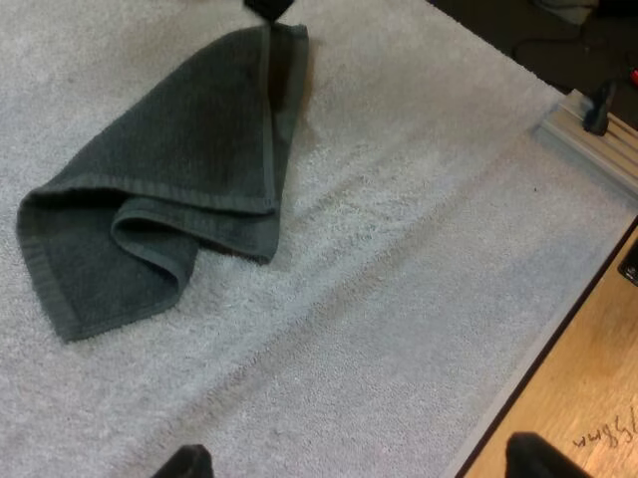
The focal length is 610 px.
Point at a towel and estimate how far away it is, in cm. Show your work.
Position in the image: (184, 173)
Endpoints: (23, 252), (293, 127)
Apparent span = √((293 - 23)² + (252 - 127)²) = 298 px
Physical span ≈ 22.0 cm
Distance = focal length × physical span / apparent span = 610 × 22.0 / 298 = 45.0 cm
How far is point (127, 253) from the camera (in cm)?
39.9
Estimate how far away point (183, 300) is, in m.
0.391
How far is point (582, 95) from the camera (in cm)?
58.2
